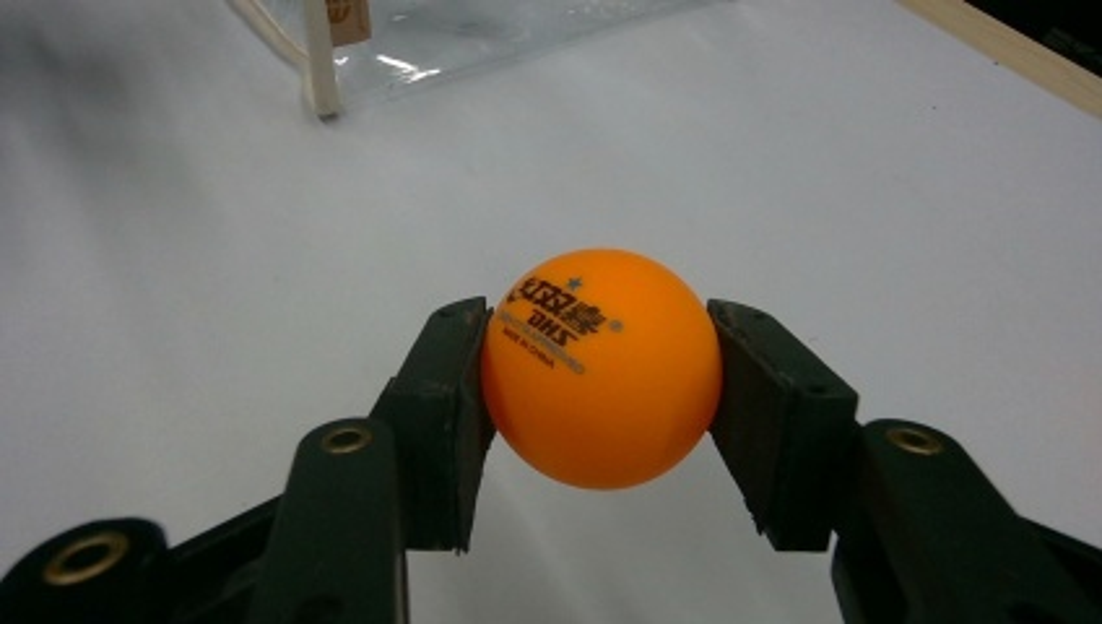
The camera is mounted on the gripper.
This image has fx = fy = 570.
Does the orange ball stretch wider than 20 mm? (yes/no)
yes

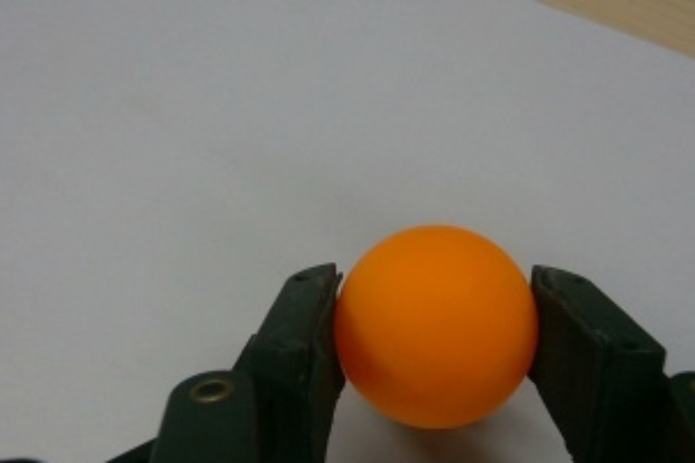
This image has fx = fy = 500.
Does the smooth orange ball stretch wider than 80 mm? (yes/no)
no

